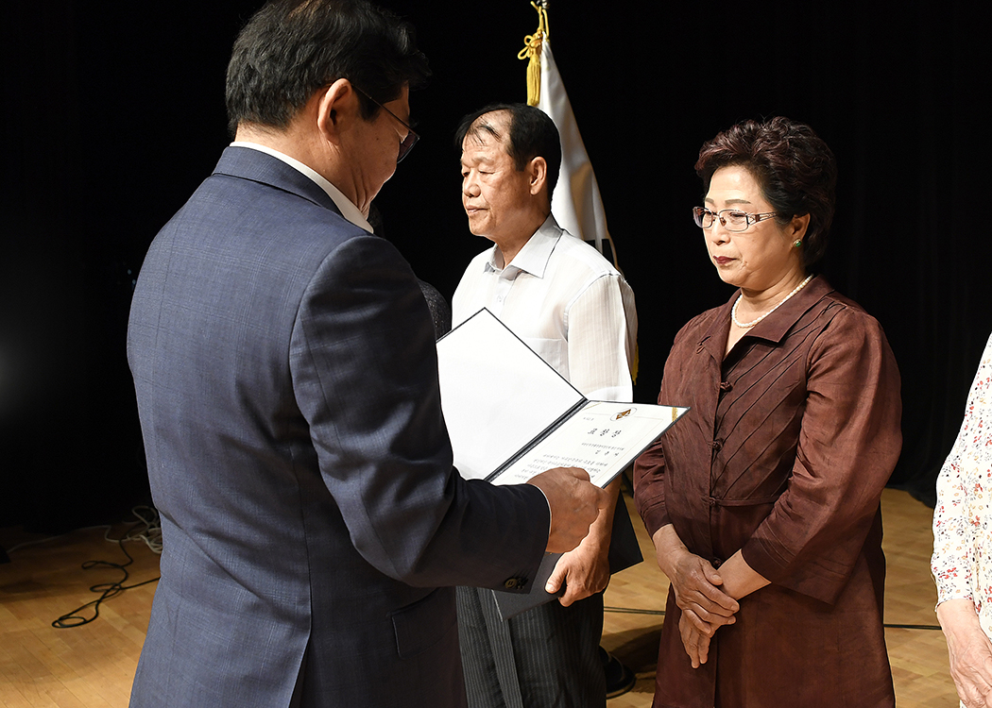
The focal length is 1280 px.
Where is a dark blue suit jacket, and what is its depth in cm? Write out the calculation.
Position in the image: (302, 461)
Edges: (239, 148), (354, 707)
Span in the image = sqrt((354 - 239)^2 + (707 - 148)^2) = 571 px
Physical span: about 78.9 cm
Depth = focal length * physical span / span in the image = 1280 * 78.9 / 571 = 176.9 cm
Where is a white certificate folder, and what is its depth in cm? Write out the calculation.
Position in the image: (531, 411)
Edges: (439, 375), (638, 454)
Span in the image = sqrt((638 - 439)^2 + (454 - 375)^2) = 214 px
Physical span: about 36.4 cm
Depth = focal length * physical span / span in the image = 1280 * 36.4 / 214 = 217.7 cm
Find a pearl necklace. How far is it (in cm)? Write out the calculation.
Position in the image: (769, 311)
Edges: (734, 321), (812, 278)
Span in the image = sqrt((812 - 734)^2 + (321 - 278)^2) = 89 px
Physical span: about 17.5 cm
Depth = focal length * physical span / span in the image = 1280 * 17.5 / 89 = 251.7 cm
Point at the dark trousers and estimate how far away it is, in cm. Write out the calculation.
Position in the image: (531, 653)
Edges: (459, 642), (602, 665)
Span in the image = sqrt((602 - 459)^2 + (665 - 642)^2) = 145 px
Physical span: about 30.9 cm
Depth = focal length * physical span / span in the image = 1280 * 30.9 / 145 = 272.8 cm
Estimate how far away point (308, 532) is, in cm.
177.1
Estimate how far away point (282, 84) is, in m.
1.802
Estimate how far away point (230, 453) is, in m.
1.756
